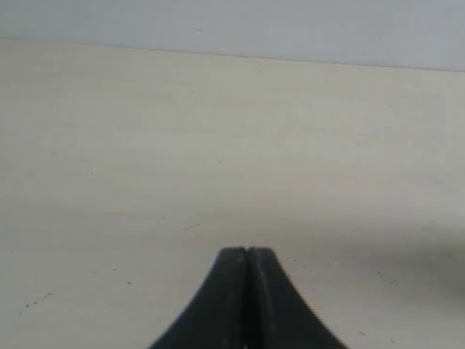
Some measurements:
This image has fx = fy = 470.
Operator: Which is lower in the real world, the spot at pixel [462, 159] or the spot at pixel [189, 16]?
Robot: The spot at pixel [462, 159].
